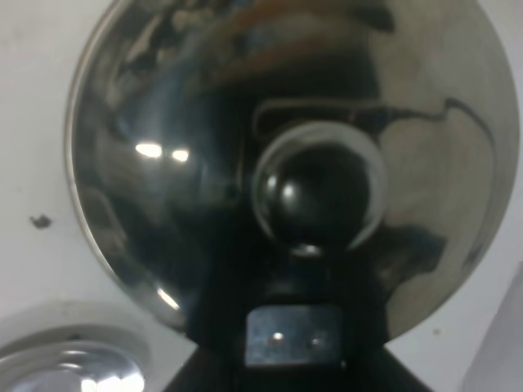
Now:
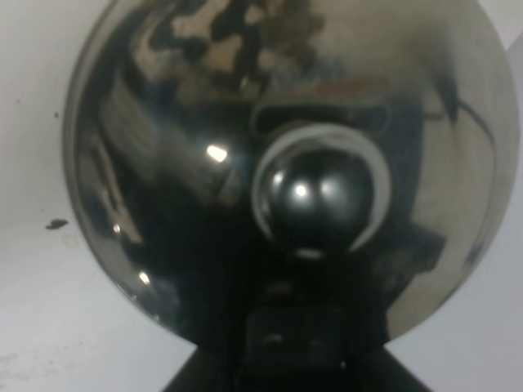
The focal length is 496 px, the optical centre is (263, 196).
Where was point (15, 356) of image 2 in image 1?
out of view
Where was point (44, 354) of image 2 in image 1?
out of view
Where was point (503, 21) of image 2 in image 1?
out of view
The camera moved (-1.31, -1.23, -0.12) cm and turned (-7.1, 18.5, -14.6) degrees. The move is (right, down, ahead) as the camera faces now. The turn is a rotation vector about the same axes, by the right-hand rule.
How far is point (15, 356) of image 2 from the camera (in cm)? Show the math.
Same point in image 1: out of view, so can't triangulate
Estimated depth: about 30.6 cm
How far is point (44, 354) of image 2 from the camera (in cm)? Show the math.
Same point in image 1: out of view, so can't triangulate
Estimated depth: about 32.1 cm
